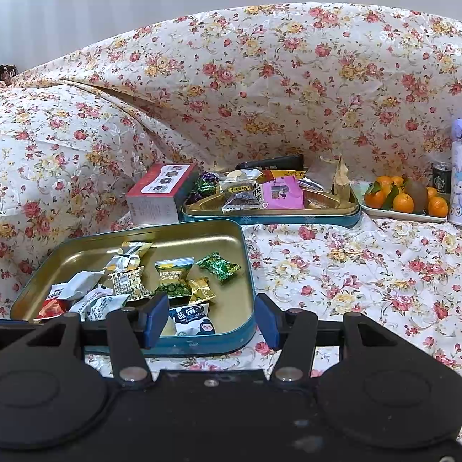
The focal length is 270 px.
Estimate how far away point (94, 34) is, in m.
0.491
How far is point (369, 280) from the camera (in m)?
0.283
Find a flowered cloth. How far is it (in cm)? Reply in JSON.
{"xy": [33, 164], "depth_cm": 34.9}
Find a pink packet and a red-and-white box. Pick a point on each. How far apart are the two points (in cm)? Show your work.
Pink packet: at (282, 193), depth ≈ 42.2 cm
Red-and-white box: at (156, 199), depth ≈ 44.9 cm
Offset across the image ≈ 21.2 cm
Depth offset = 44.9 − 42.2 = 2.7 cm
Distance = √(offset across the image² + depth offset²) = √(21.2² + 2.7²) = 21.4 cm
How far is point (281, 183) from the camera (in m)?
0.429
